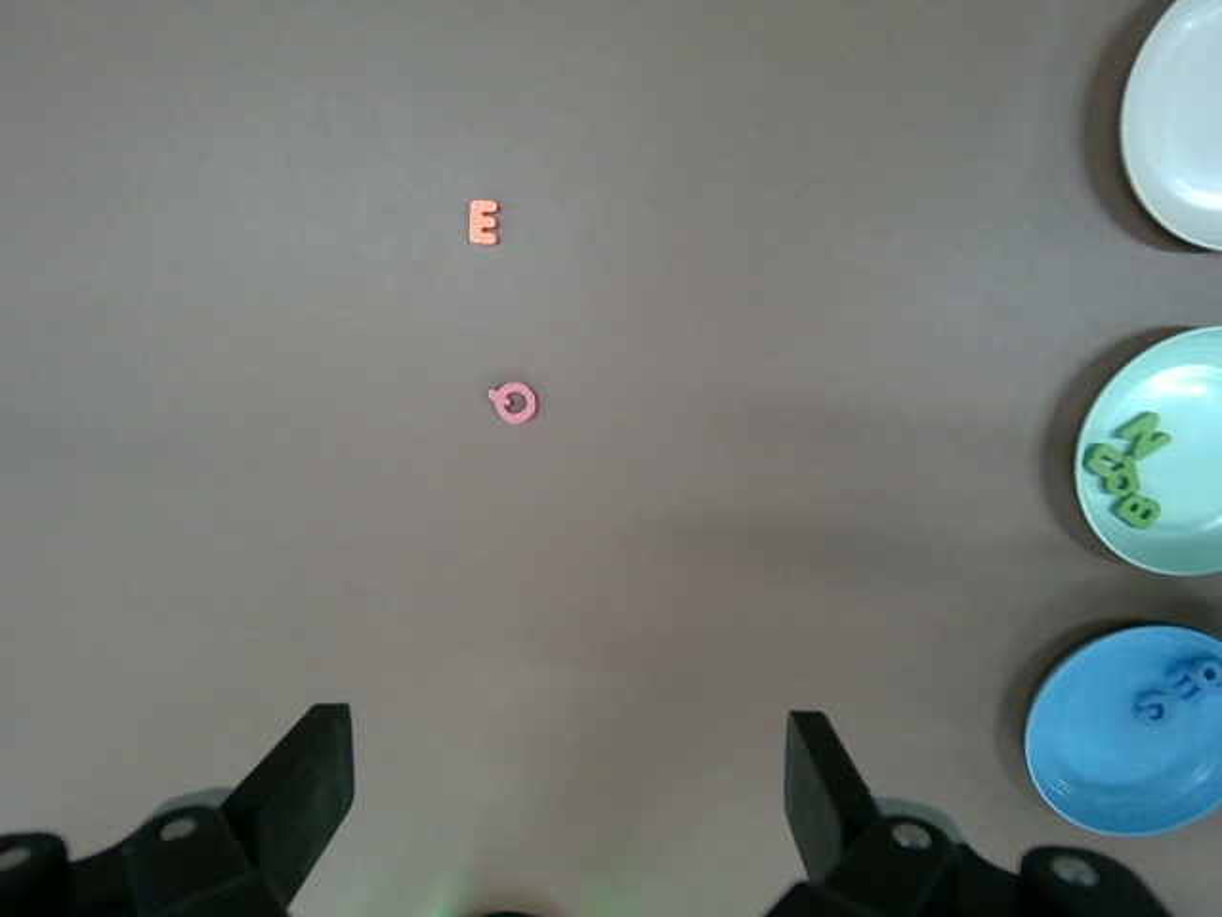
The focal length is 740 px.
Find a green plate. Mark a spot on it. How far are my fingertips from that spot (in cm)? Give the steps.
Where the fingertips would meet: pixel (570, 746), depth: about 16.4 cm
Green plate: pixel (1173, 381), depth: about 58.2 cm
Ahead = object depth - fingertip depth = 58.2 - 16.4 = 41.8 cm
Right of the fingertips: about 45.2 cm
Down from the fingertips: about -13.0 cm
Straight-line distance = sqrt(ahead^2 + right^2 + down^2) = sqrt(41.8^2 + 45.2^2 + (-13.0)^2) = 62.9 cm
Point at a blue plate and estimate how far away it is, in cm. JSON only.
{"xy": [1121, 774], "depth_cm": 65.6}
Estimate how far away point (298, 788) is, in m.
0.127
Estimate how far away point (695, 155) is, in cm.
55.6
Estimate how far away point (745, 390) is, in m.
0.593
